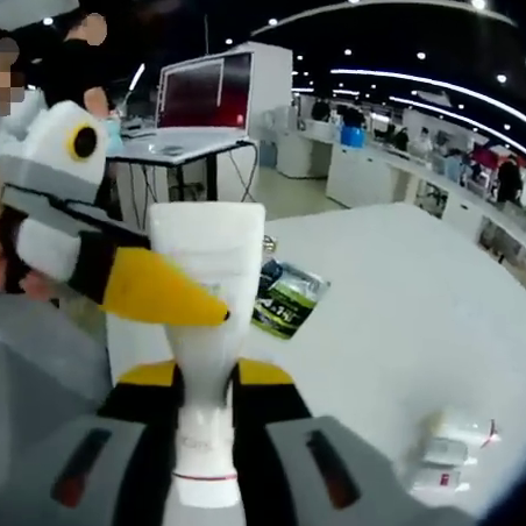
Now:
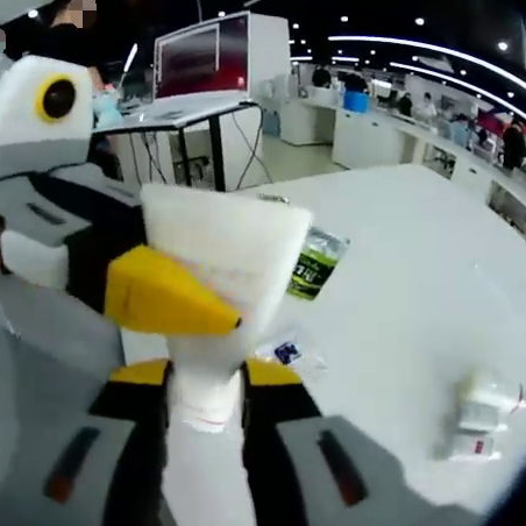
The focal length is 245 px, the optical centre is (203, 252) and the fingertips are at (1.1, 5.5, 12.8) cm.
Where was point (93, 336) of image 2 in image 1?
[83, 357]
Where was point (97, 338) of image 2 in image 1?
[86, 358]
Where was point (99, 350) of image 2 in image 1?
[88, 370]
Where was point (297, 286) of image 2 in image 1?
[275, 326]
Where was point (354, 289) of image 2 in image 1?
[331, 328]
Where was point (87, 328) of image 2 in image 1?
[77, 348]
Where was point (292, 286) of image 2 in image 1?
[271, 325]
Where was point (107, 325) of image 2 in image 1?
[96, 345]
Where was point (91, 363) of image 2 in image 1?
[80, 382]
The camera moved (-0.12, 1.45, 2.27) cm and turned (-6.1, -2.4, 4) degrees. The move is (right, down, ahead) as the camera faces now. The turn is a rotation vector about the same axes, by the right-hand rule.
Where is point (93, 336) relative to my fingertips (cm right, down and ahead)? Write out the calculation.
Match in image 1: (83, 357)
Lens distortion: too large to triangulate
Depth by eye: about 23.6 cm
Right of the camera: about -12.0 cm
Down from the camera: about 9.2 cm
From the fingertips = (right, down, depth) - fingertips = (-12.0, 9.2, 23.6) - (1.1, 5.5, 12.8) = (-13.1, 3.7, 10.8) cm
Between the fingers? no
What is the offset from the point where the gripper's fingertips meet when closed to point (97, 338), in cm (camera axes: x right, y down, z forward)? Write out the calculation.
Match in image 1: (86, 358)
Lens distortion: too large to triangulate
Depth by eye: about 23.7 cm
Right of the camera: about -11.6 cm
Down from the camera: about 9.4 cm
From the fingertips = (right, down, depth) - fingertips = (-11.6, 9.4, 23.7) - (1.1, 5.5, 12.8) = (-12.7, 3.9, 10.9) cm
Between the fingers? no
